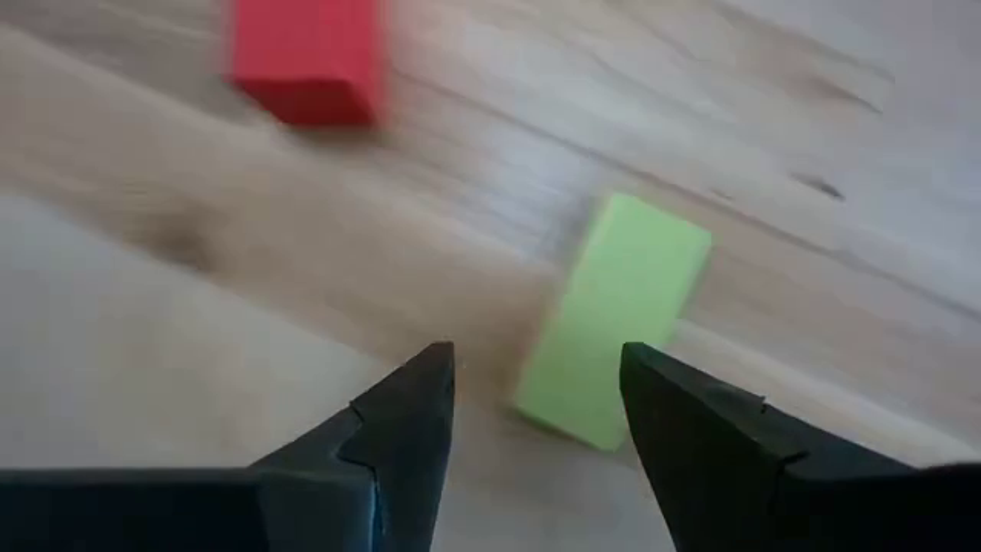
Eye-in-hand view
After releasing the lime-green painted wooden bar block at pixel 612,313, which way in the camera image should the wrist move to get to the red painted wooden block at pixel 307,55, left or right?
Answer: left
In the camera image, is it false that the lime-green painted wooden bar block at pixel 612,313 isn't on the red painted wooden block at pixel 307,55's right?
Answer: yes
Cropping away the lower part of the picture bit by bit, which of the red painted wooden block at pixel 307,55 or the lime-green painted wooden bar block at pixel 612,313 is the last to remain?
Answer: the red painted wooden block
